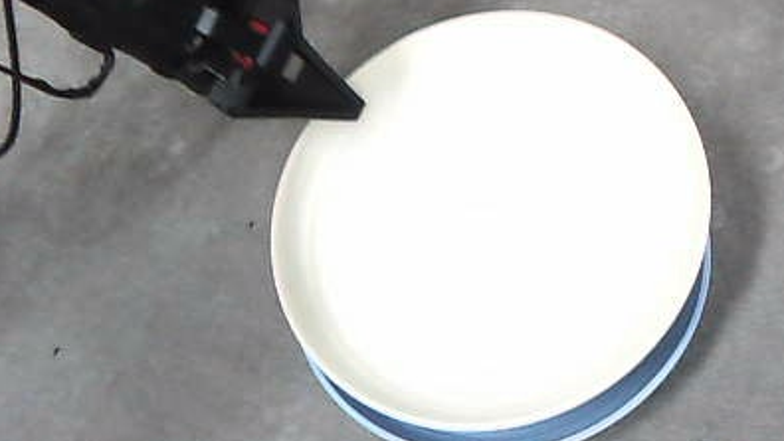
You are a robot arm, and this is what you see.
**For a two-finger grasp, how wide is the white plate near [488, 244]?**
0.195 meters

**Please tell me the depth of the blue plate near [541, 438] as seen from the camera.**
0.380 meters

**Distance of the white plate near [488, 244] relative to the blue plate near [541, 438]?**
0.091 meters

